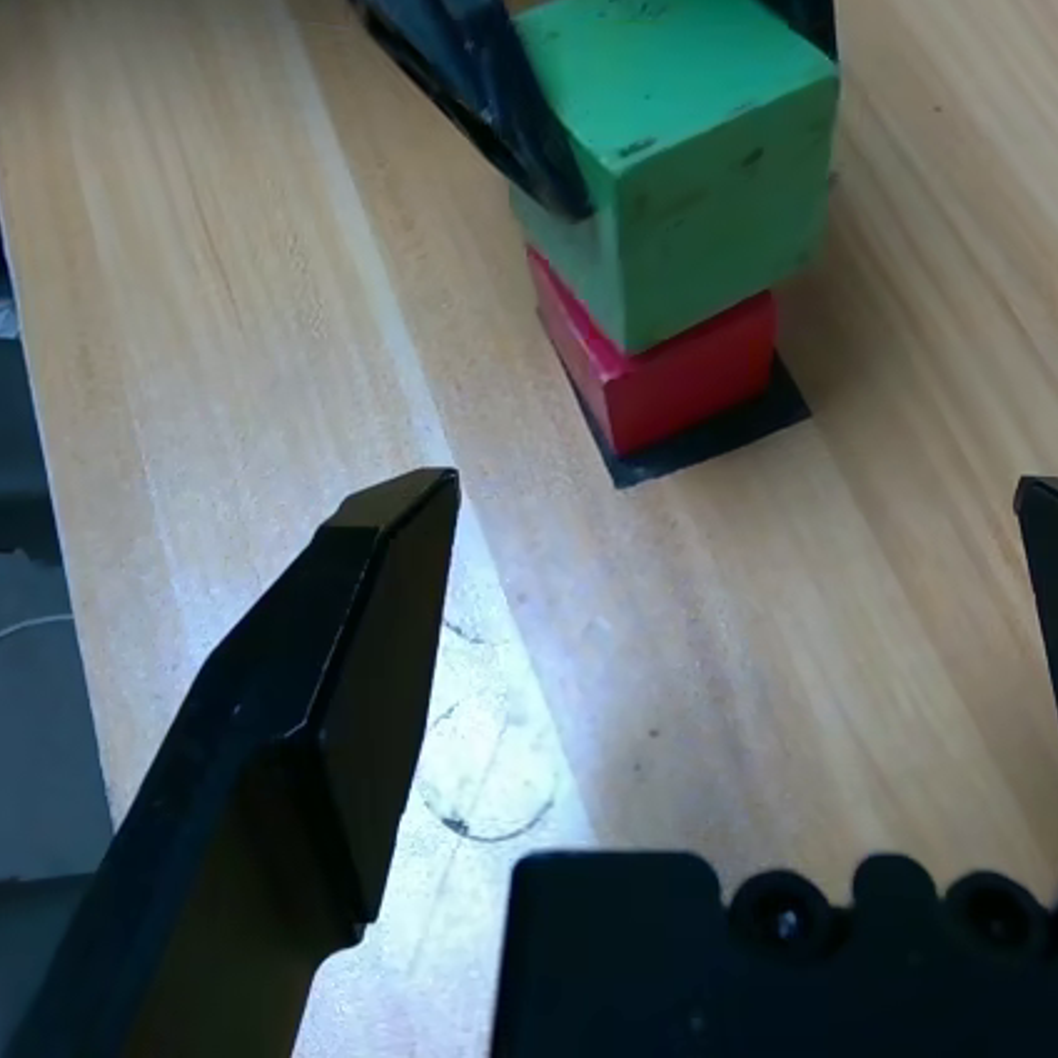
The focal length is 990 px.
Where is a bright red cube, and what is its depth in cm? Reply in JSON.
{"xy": [674, 375], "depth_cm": 20.8}
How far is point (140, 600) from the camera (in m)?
0.218
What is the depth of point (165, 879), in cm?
6.7
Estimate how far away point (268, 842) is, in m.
0.078
